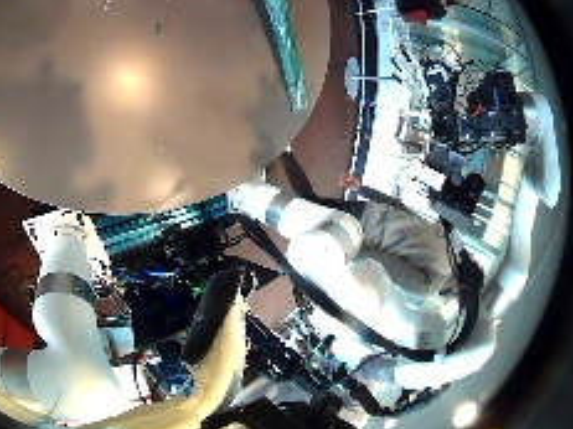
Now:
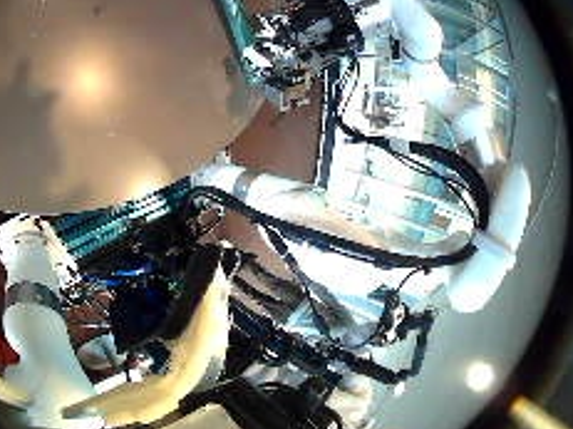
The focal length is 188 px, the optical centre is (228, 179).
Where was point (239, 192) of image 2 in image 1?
[271, 214]
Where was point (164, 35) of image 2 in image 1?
[217, 61]
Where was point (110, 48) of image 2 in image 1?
[166, 69]
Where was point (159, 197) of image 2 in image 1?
[195, 208]
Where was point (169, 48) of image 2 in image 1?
[221, 73]
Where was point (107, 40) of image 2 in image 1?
[164, 62]
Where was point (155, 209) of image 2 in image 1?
[189, 218]
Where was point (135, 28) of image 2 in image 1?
[190, 52]
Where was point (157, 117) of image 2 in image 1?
[205, 138]
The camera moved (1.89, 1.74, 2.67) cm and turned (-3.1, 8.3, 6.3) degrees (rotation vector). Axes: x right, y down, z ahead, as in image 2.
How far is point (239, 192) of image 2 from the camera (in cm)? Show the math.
Match in image 1: (271, 214)
Lens distortion: small
Corrected for the turn = (271, 214) rotated by (3.1, -8.3, -6.3) degrees = (246, 200)
Parallax in y = 200 - 192 = 8 px, too small to triangulate
Estimated depth ≈ 38.2 cm
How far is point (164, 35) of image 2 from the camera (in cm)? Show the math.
Match in image 1: (217, 61)
Lens distortion: too large to triangulate
Estimated depth ≈ 24.8 cm
